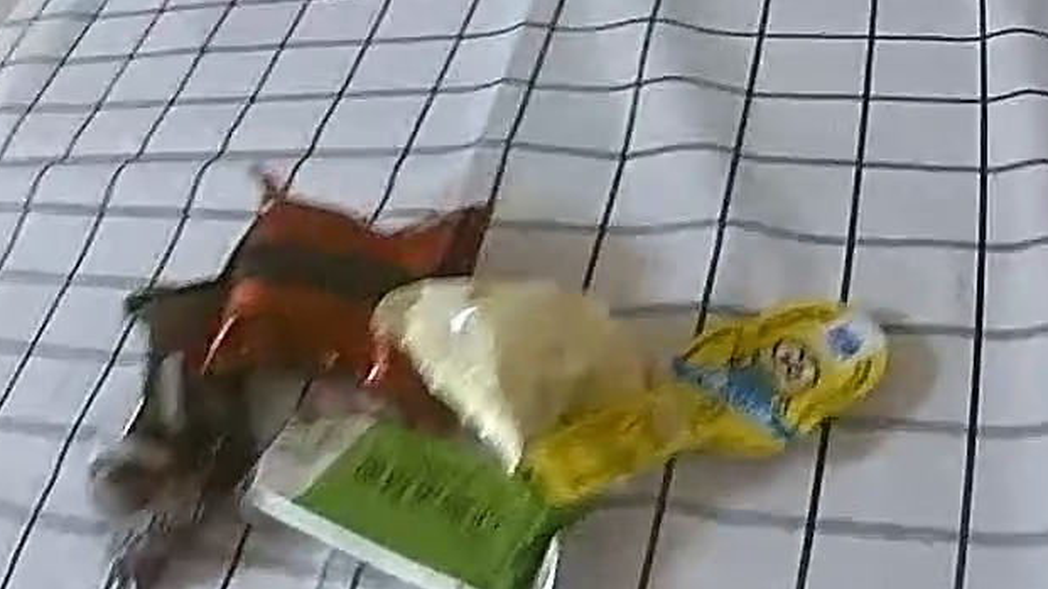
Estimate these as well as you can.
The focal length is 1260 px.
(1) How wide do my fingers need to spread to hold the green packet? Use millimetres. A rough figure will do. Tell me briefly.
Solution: roughly 47 mm
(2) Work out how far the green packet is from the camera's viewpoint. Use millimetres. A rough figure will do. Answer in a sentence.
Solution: It's about 386 mm away.
